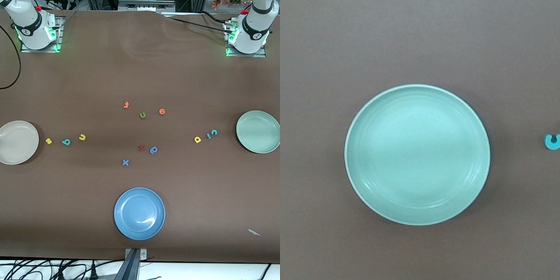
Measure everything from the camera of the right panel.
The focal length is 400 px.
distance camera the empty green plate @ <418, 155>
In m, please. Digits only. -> 0.557
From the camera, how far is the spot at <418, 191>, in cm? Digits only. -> 56.7
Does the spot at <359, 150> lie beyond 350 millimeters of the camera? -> Yes.
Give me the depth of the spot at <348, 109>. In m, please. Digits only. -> 0.553
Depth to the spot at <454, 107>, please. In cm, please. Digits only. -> 53.2
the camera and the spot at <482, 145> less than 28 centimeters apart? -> No.
